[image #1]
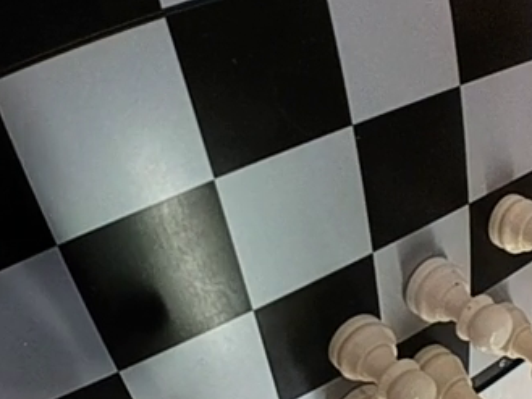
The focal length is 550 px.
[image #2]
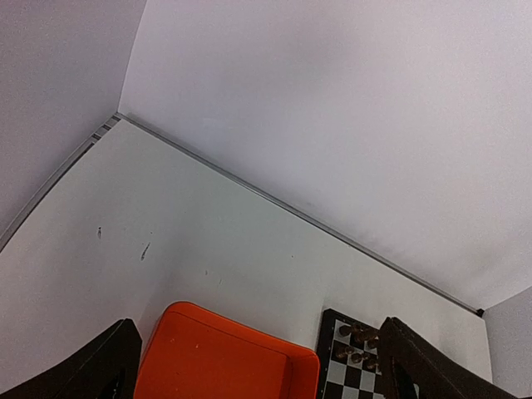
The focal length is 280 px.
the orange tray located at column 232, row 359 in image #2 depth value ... 30 cm
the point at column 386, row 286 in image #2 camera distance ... 50 cm
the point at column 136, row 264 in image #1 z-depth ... 10 cm
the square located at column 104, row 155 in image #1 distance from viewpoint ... 9 cm
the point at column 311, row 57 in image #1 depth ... 10 cm
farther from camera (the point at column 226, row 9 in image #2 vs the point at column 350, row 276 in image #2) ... The point at column 350, row 276 in image #2
